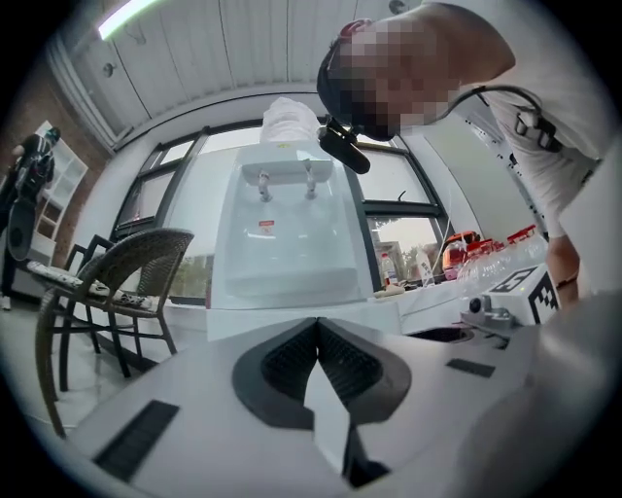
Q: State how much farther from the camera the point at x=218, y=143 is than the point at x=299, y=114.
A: 35.5 in.
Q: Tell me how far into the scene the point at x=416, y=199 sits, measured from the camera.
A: 47.2 in.
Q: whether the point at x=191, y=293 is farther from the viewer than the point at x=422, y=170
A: Nope.
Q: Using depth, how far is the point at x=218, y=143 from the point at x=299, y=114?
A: 63.3 in.
